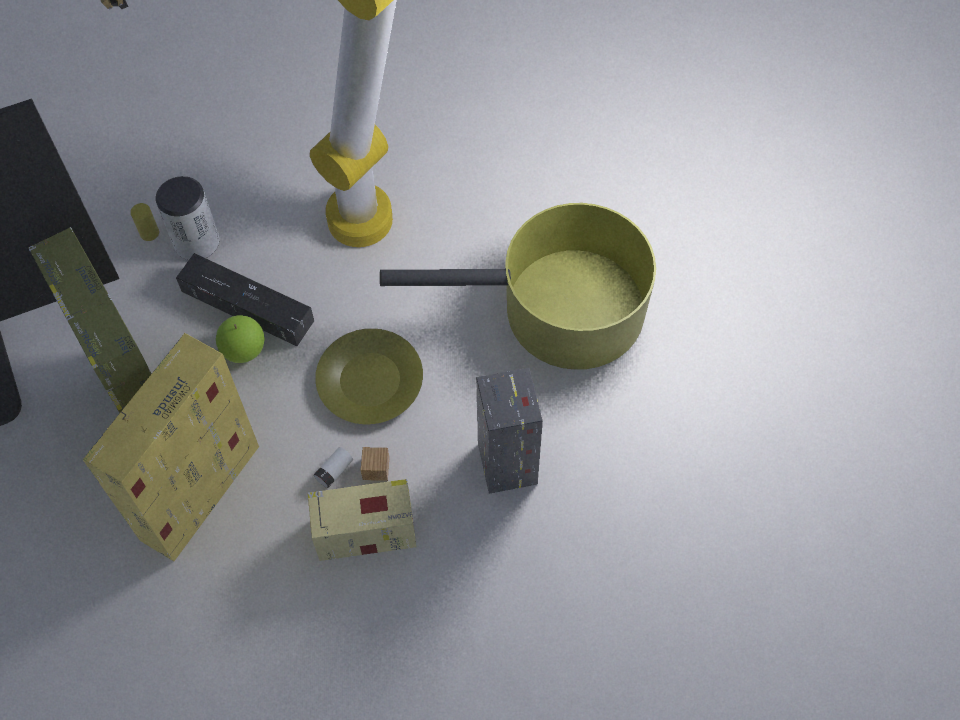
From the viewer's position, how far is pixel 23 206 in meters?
1.520

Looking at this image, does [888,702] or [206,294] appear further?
[206,294]

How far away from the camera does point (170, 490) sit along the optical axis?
1538 millimetres

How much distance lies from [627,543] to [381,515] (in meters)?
0.320

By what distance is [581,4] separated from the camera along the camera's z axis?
208.1 cm

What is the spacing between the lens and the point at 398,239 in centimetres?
187.5

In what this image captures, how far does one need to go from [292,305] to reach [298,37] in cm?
51.7

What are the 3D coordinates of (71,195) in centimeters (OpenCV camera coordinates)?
(-48.6, -19.6, 153.8)

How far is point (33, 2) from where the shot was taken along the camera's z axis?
2.093 metres

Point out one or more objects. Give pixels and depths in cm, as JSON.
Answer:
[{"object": "box", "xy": [175, 447], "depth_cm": 149.5}]

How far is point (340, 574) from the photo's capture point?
1.640m

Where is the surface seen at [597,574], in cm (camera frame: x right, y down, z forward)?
(14.9, 27.1, 163.7)

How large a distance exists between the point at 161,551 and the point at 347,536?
24.8 centimetres

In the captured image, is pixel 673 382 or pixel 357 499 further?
pixel 673 382

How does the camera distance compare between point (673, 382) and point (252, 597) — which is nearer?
point (252, 597)

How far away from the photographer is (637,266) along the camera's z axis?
180.1cm

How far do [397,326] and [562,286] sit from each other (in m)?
0.240

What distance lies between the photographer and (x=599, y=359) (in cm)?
175.4
